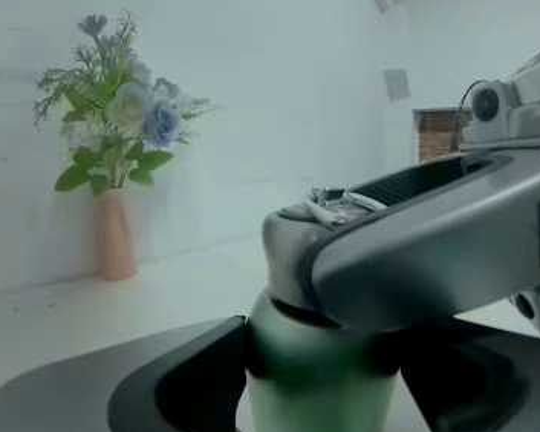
What depth would a depth sensor at the camera report for the green bottle near x=317, y=405, in cm? Number only.
8.6
Of the spot at x=256, y=134 and the spot at x=201, y=118, is the latter farther from the camera? (yes/no)
No
Hey, which is nearer the camera, the spot at x=380, y=109 or the spot at x=193, y=227?
spot at x=193, y=227
What is the depth separation between the spot at x=481, y=218 and the spot at x=404, y=68, the farther of the two, in cm? Number only.
111.1
Is the spot at x=315, y=350 less than 3.9 centimeters out from the lens? (yes/no)
No
